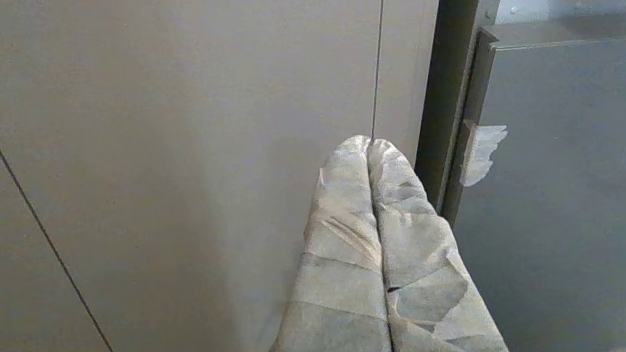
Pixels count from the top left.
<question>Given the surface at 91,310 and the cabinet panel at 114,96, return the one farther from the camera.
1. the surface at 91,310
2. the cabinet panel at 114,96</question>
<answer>1</answer>
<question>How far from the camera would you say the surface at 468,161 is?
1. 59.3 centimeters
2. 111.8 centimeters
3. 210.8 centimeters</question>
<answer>1</answer>
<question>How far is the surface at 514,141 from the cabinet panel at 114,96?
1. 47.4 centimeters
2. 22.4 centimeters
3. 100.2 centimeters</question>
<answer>1</answer>
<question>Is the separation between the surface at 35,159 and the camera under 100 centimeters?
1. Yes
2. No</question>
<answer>1</answer>
